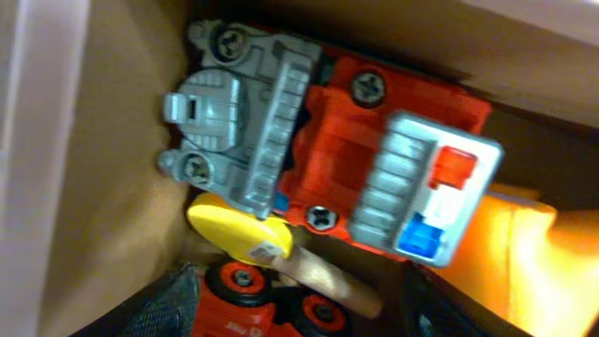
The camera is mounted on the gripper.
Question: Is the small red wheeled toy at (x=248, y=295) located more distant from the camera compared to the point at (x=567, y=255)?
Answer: Yes

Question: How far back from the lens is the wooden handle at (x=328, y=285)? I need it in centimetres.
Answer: About 14.6 centimetres

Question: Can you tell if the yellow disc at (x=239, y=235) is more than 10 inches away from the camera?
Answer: No

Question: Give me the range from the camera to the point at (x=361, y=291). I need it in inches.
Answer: About 5.9 inches

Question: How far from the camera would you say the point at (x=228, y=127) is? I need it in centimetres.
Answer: About 9.3 centimetres

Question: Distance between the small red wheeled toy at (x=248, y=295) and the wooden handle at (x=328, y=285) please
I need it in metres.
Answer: About 0.038 metres

